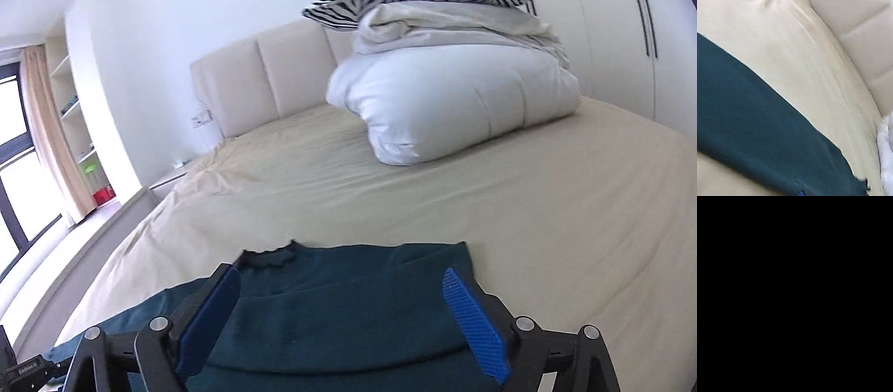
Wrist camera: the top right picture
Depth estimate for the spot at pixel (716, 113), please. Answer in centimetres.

17.0 cm

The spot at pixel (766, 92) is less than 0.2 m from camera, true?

No

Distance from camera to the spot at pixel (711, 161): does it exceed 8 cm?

Yes

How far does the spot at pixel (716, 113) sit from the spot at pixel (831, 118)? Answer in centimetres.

33.0 cm

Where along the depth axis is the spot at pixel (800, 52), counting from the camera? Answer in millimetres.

521 mm

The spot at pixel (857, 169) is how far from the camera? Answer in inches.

19.4 in

